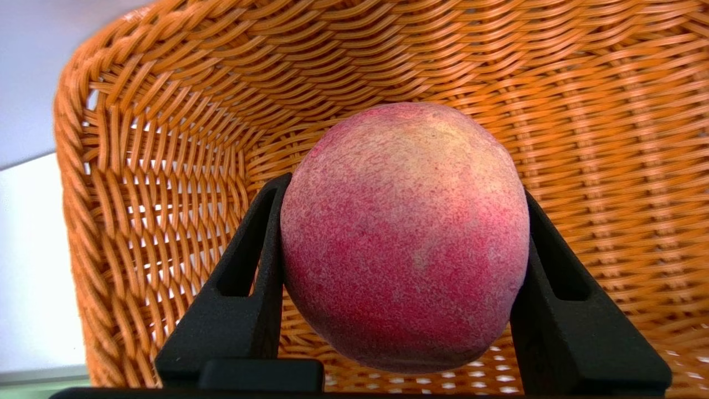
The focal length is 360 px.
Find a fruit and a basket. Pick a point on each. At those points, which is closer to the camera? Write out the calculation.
Fruit: at (405, 218), depth ≈ 8.0 cm
Basket: at (207, 87), depth ≈ 17.1 cm
Depths: 8.0 < 17.1
Answer: fruit
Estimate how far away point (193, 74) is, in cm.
16.2
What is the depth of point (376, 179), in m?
0.08
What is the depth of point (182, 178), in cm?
18.0
